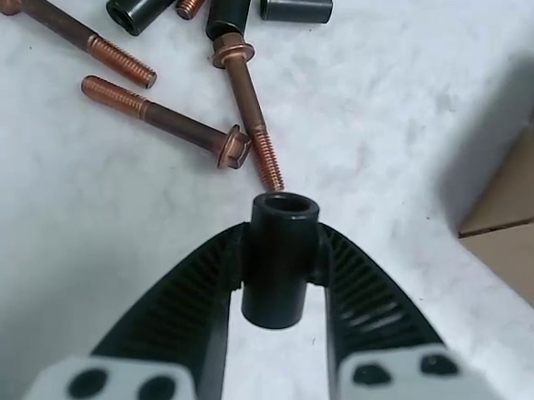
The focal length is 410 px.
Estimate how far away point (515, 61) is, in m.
0.241
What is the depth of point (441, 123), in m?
0.216
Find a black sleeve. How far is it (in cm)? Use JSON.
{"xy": [278, 284], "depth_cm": 12.2}
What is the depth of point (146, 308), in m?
0.093
